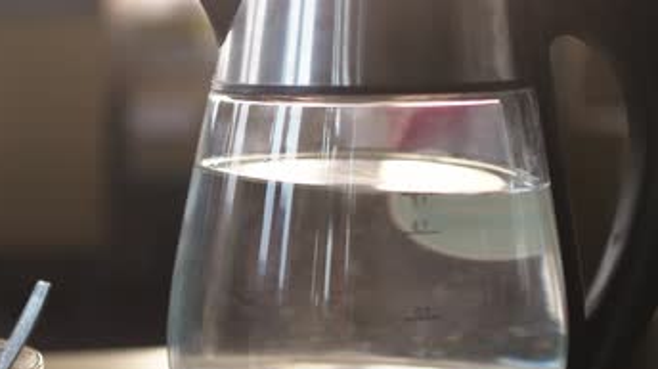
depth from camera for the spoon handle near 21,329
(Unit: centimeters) 75.1 cm
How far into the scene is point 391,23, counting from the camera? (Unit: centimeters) 69.6 cm
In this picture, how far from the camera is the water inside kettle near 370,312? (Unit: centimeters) 76.2 cm
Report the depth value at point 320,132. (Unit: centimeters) 73.3 cm
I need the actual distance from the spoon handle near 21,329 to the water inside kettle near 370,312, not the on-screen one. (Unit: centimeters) 14.4 cm
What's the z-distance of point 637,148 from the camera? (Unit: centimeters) 73.2 cm
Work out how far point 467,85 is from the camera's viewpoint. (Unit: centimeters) 70.3 cm
